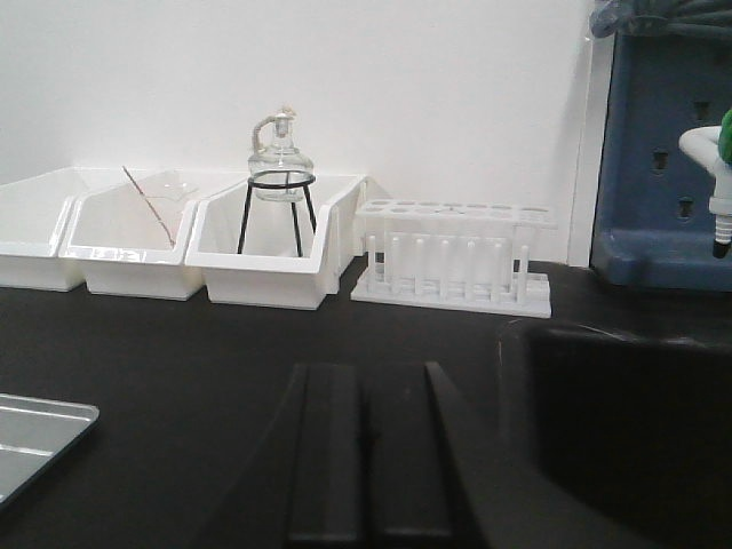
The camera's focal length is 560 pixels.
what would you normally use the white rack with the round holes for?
holding test tubes upright
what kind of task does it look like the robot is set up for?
handling or sorting lab equipment
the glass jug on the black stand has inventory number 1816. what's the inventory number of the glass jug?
the glass jug's inventory number is 1816.
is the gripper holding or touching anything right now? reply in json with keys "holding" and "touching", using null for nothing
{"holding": null, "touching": null}
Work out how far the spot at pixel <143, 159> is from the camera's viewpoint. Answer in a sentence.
Its depth is about 87.0 cm.
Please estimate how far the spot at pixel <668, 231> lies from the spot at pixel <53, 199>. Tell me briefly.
Best guess: 84.6 cm.
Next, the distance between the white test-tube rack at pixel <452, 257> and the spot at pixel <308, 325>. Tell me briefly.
Best guess: 18.3 cm.
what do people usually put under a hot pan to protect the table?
a trivet or heat mat
